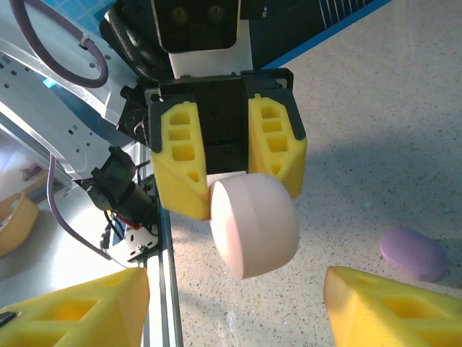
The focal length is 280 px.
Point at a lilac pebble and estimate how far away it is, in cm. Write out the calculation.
Location: (408, 249)
Edges: (405, 271), (423, 235)
Size in pixels = √((423 − 405)² + (271 − 235)²) = 40 px
Actual size ≈ 4.0 cm
Distance from the camera = focal length × actual size ÷ size in pixels = 280 × 4.0 ÷ 40 = 28.0 cm
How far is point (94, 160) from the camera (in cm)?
43.2
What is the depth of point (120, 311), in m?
0.072
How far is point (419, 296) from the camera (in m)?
0.069
